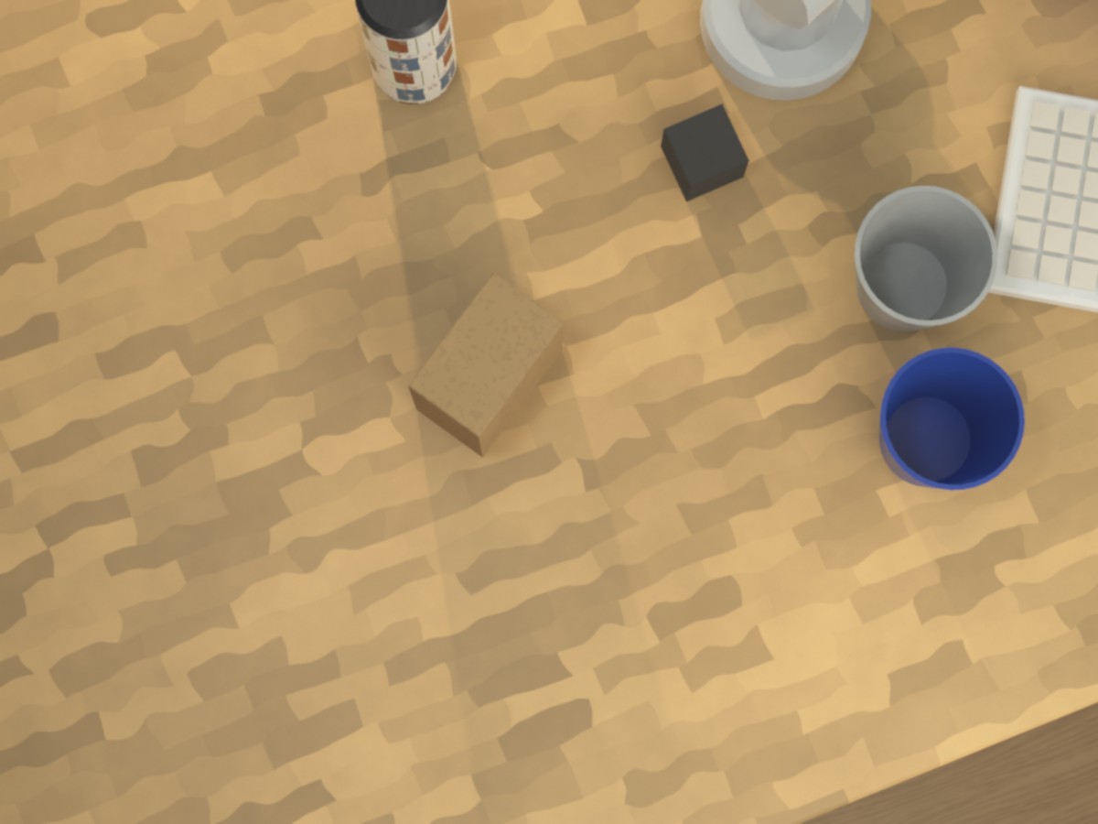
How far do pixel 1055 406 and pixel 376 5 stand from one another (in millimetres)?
476

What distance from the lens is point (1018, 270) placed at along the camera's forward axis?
1.347 metres

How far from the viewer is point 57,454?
134.5 cm

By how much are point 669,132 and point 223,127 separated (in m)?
0.278

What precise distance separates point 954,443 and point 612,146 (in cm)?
27.8

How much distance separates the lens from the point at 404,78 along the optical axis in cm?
132.3

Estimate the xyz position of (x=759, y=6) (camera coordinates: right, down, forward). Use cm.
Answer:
(12.4, -23.8, 130.1)

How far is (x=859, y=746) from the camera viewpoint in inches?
51.92

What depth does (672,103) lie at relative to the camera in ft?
4.528

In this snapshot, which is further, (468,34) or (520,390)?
(468,34)

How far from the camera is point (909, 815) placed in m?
2.188

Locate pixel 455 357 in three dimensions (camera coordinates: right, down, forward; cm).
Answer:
(-5.4, -3.1, 126.6)

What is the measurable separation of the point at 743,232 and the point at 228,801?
46.5cm

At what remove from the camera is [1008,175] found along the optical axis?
1360 millimetres

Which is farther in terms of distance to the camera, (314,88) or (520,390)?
(314,88)

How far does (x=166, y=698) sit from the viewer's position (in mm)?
1322

